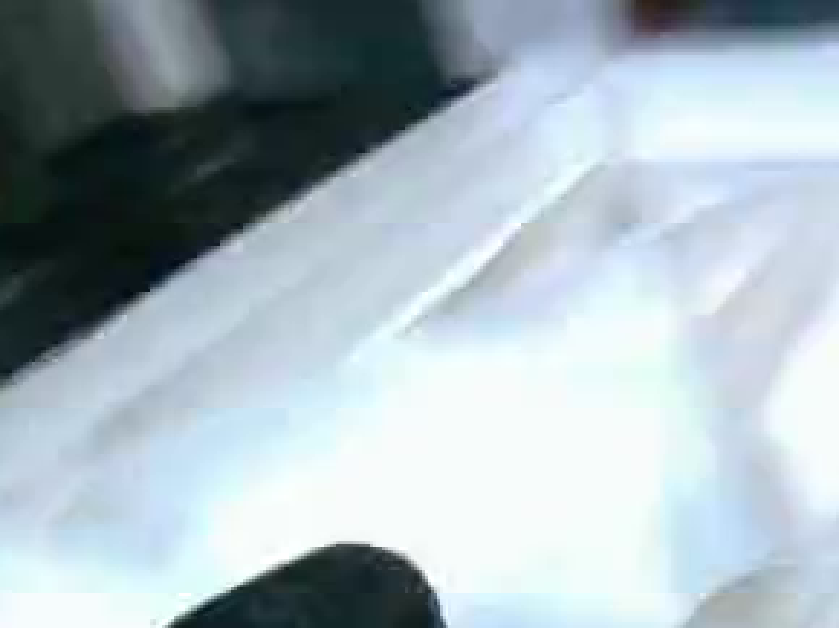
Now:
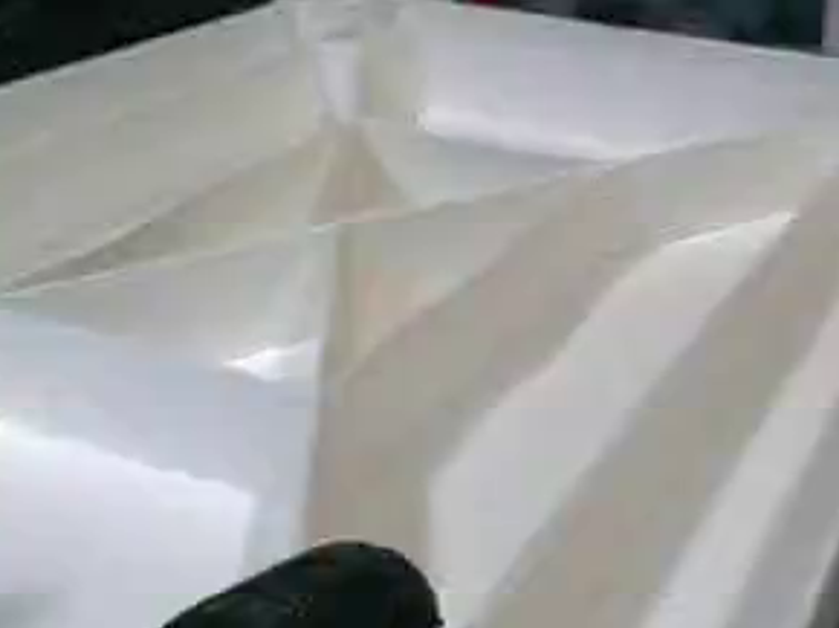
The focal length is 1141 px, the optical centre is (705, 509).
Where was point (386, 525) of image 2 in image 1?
[748, 454]
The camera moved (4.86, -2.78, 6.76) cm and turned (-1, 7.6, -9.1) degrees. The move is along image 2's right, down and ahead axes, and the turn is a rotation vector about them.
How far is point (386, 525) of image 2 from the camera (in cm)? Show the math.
Match in image 1: (748, 454)
Lens distortion: small
Corrected for the turn = (748, 454) rotated by (1, -7.6, 9.1) degrees = (607, 429)
Parallax in x = 607 - 386 = 221 px
Pixels from centre = 607 - 705 = -98 px
Depth = (focal length · move right - pixels from centre · move ahead) / parallax = (1141 · 4.86 - (-98) · 6.76) / 221 = (5545.26 - (-662.48)) / 221 = 6207.74 / 221 = 28.1 cm
